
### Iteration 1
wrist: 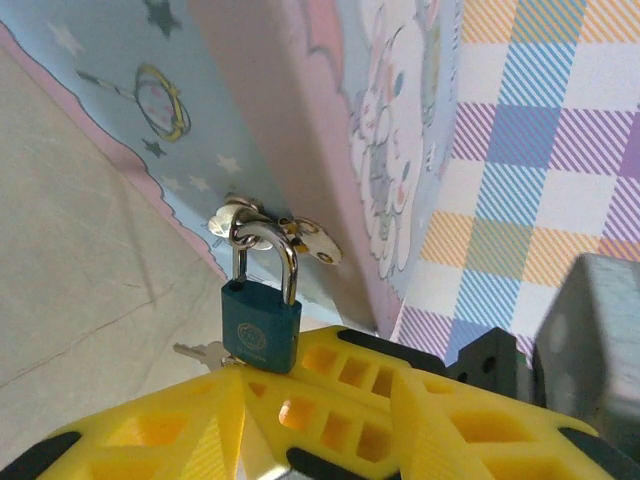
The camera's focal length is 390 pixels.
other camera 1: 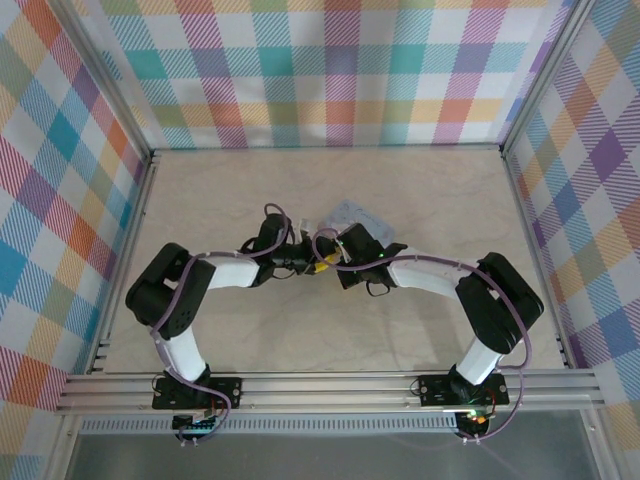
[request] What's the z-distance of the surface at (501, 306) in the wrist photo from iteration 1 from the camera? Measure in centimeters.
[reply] 63.8 centimetres.

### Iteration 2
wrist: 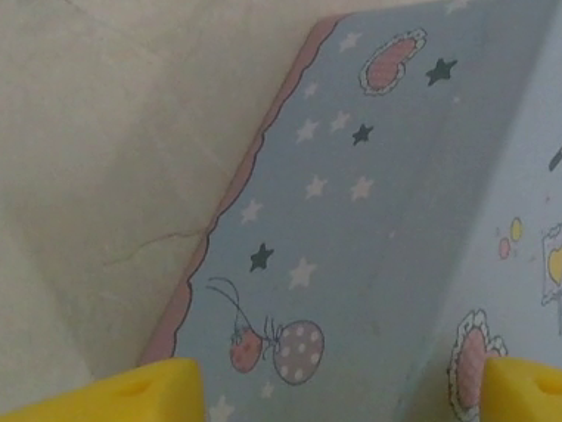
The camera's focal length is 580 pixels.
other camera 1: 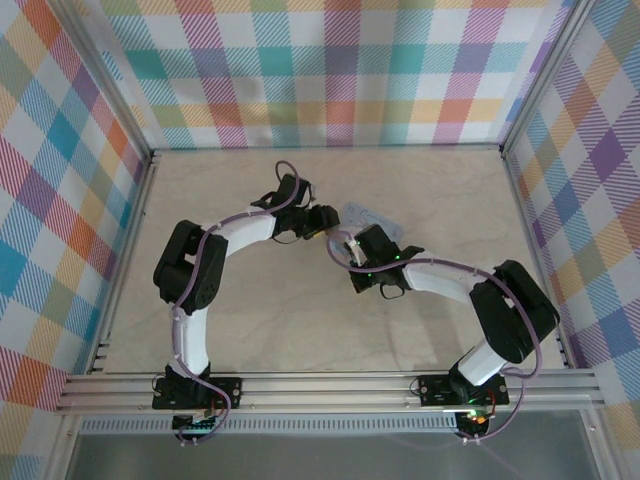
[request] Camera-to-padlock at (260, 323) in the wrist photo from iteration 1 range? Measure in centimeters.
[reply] 11.3 centimetres.
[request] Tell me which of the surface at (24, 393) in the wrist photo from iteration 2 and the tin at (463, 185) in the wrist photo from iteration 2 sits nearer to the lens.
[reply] The tin at (463, 185) in the wrist photo from iteration 2.
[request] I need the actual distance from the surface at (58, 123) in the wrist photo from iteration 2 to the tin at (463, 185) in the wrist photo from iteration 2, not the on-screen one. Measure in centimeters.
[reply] 8.3 centimetres.
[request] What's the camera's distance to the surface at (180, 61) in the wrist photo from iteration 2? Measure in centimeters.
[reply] 13.6 centimetres.
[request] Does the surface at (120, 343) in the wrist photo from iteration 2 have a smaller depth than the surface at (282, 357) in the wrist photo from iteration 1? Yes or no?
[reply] No.
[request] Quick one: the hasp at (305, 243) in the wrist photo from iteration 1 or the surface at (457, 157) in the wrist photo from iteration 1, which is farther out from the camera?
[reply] The surface at (457, 157) in the wrist photo from iteration 1.
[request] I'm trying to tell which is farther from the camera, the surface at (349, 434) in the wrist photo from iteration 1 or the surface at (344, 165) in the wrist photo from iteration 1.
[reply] The surface at (349, 434) in the wrist photo from iteration 1.
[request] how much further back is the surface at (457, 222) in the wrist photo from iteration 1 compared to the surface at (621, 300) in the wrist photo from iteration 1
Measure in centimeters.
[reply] 57.1 centimetres.
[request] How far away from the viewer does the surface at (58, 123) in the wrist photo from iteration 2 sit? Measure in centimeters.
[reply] 12.3 centimetres.
